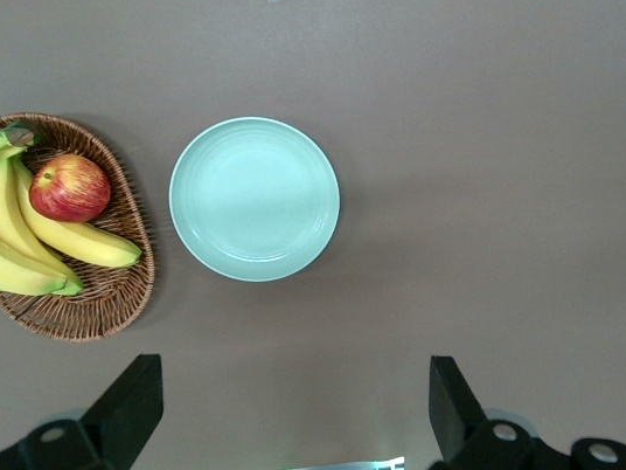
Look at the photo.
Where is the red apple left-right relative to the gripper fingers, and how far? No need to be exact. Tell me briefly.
I'd say 10 inches to the left.
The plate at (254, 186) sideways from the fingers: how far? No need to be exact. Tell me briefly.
It comes to 3 inches to the left.
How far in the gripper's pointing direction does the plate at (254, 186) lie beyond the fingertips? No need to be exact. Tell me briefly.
15 inches more.
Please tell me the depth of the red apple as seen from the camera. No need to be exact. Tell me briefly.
Looks like 18 inches.
